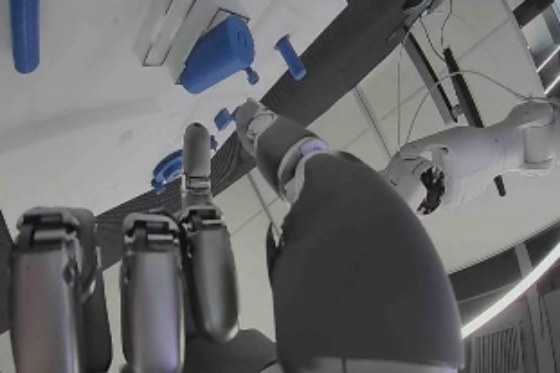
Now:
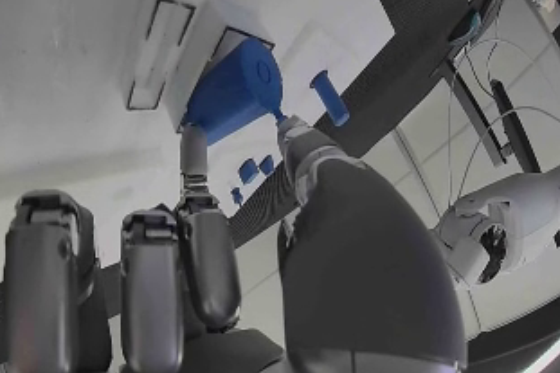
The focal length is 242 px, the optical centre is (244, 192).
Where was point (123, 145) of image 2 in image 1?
[130, 94]
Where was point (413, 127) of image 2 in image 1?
[372, 87]
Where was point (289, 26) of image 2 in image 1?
[260, 3]
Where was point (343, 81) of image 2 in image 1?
[302, 45]
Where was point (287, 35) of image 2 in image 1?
[258, 9]
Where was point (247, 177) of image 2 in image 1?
[221, 124]
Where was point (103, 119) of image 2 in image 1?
[120, 73]
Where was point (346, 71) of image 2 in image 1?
[305, 36]
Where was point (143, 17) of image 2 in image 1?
[162, 0]
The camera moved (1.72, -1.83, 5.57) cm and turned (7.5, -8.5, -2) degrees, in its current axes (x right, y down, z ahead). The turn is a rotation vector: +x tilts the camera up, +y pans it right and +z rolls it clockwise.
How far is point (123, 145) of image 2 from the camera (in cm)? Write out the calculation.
Match in image 1: (130, 94)
Lens distortion: too large to triangulate
Estimated depth ≈ 15.6 cm
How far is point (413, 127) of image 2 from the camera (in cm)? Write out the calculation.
Match in image 1: (372, 87)
Lens distortion: too large to triangulate
Estimated depth ≈ 109.9 cm
